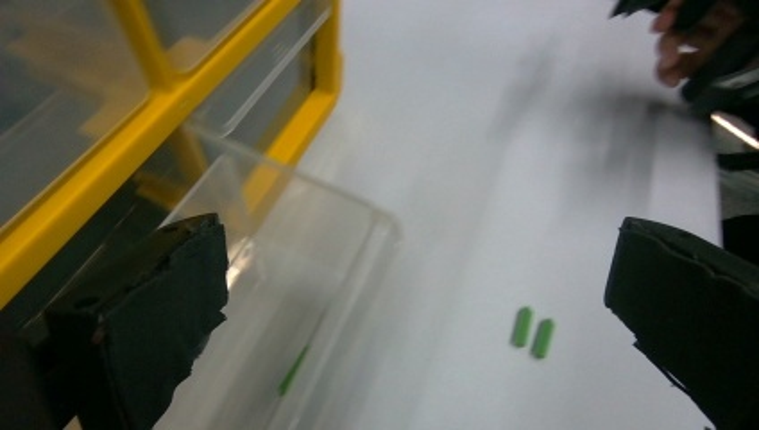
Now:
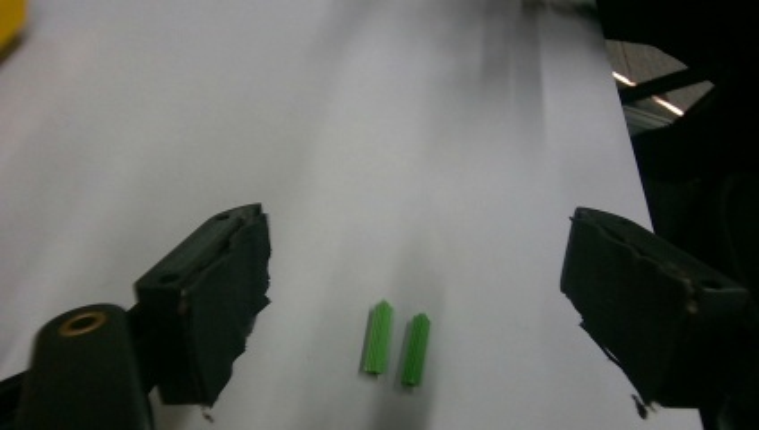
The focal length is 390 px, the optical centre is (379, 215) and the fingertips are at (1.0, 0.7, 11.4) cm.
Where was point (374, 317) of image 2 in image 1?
[520, 314]
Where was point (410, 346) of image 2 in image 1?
[542, 335]
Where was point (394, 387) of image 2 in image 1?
[530, 357]
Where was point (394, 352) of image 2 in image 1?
[531, 337]
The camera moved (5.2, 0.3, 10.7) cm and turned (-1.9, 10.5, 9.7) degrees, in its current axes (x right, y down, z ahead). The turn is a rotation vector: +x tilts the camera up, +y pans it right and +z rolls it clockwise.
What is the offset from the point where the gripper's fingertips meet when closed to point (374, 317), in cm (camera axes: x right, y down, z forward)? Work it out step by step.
Match in image 1: (520, 314)
Lens distortion: small
Without the rotation = (520, 314) rotated by (1.9, -10.5, -9.7) degrees = (456, 278)
Parallax in x = 456 - 374 = 82 px
Pixels from centre = 456 - 379 = 77 px
Depth = (focal length · move right - pixels from centre · move ahead) / parallax = (390 · 5.2 - 77 · 10.7) / 82 = (2028 - 823.9) / 82 = 1204.1 / 82 = 14.7 cm
Right of the camera = (x - centre x) · depth / focal length = (374 - 379) · 14.7 / 390 = -0.2 cm
Down from the camera = (y - centre y) · depth / focal length = (317 - 215) · 14.7 / 390 = 3.8 cm
Offset = (right, down, depth) - fingertips = (-0.2, 3.8, 14.7) - (1.0, 0.7, 11.4) = (-1.2, 3.1, 3.3) cm
Would closing now pinch that exact spot? no
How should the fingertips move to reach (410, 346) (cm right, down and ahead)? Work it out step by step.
Match in image 1: (542, 335)
Lens distortion: small
Without the rotation = (542, 335) rotated by (1.9, -10.5, -9.7) degrees = (478, 293)
Parallax in x = 478 - 410 = 68 px
Pixels from centre = 478 - 379 = 99 px
Depth = (focal length · move right - pixels from centre · move ahead) / parallax = (390 · 5.2 - 99 · 10.7) / 68 = (2028 - 1059.3) / 68 = 968.7 / 68 = 14.2 cm
Right of the camera = (x - centre x) · depth / focal length = (410 - 379) · 14.2 / 390 = 1.1 cm
Down from the camera = (y - centre y) · depth / focal length = (346 - 215) · 14.2 / 390 = 4.8 cm
Offset = (right, down, depth) - fingertips = (1.1, 4.8, 14.2) - (1.0, 0.7, 11.4) = (0.1, 4.1, 2.8) cm
Would closing now pinch that exact spot? no
